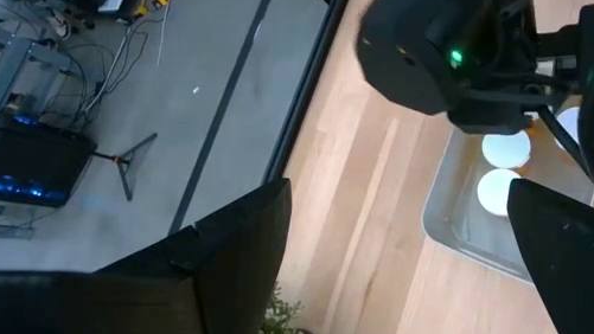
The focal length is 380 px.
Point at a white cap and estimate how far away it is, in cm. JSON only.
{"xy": [495, 182], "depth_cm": 38.6}
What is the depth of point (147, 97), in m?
2.435
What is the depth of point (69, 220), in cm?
236.8
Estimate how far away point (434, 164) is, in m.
0.487
